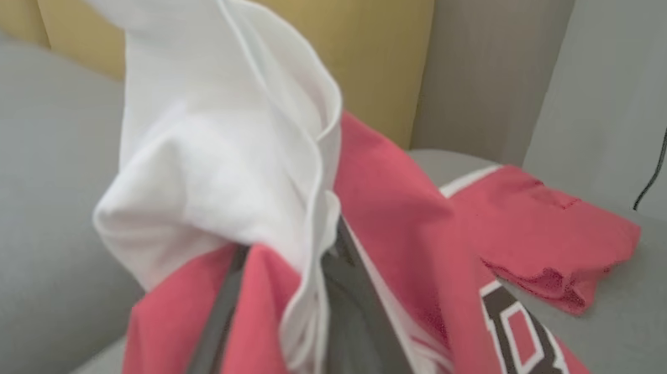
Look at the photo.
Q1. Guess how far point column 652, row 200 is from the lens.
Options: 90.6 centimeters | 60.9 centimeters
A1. 90.6 centimeters

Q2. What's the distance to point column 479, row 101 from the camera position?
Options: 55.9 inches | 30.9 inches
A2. 30.9 inches

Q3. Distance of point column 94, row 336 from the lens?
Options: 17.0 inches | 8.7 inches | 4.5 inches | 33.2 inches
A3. 17.0 inches

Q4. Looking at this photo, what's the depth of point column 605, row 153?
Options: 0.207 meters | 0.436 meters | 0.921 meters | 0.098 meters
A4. 0.921 meters

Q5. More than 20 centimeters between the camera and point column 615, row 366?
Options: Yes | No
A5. Yes

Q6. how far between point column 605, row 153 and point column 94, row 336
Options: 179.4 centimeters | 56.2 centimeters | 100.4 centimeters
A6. 100.4 centimeters

